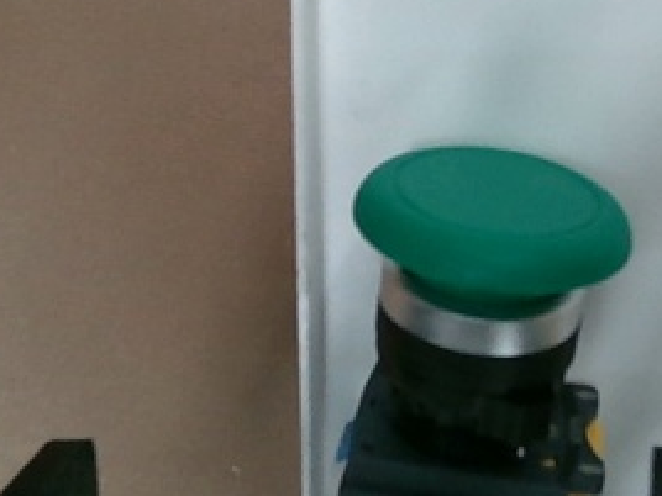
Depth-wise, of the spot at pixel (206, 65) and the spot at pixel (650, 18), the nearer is the spot at pixel (650, 18).
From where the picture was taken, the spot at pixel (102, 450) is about 0.284 metres away.
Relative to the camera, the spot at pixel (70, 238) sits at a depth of 0.261 metres.
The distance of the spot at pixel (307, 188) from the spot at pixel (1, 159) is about 0.086 metres.
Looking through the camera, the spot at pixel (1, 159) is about 0.256 metres away.
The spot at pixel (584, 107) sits 0.204 metres from the camera.
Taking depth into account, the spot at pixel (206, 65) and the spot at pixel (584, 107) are 0.092 metres apart.
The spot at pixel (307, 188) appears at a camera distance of 0.225 metres.
